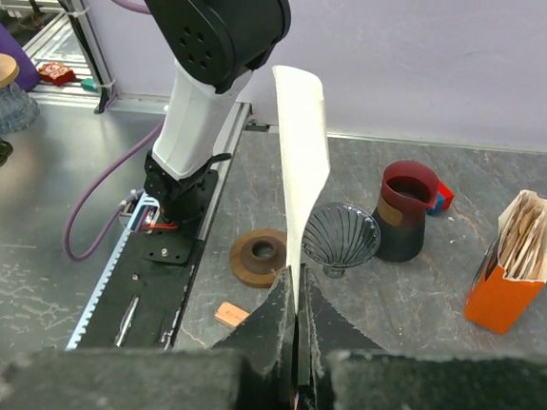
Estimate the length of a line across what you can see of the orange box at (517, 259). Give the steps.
True size ≈ 17.9 cm
Edges: (490, 329), (542, 199)
Size in the image = sqrt((542 - 490)^2 + (329 - 199)^2) = 140 px
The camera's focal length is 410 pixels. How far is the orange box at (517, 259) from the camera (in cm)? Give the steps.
Depth = focal length * true size / size in the image = 410 * 17.9 / 140 = 52.4 cm
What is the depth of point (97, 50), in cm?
79.5
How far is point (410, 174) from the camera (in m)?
0.56
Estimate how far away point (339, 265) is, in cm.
56.5
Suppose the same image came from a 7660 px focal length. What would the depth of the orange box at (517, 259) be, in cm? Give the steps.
Depth = focal length * true size / size in the image = 7660 * 17.9 / 140 = 979.4 cm
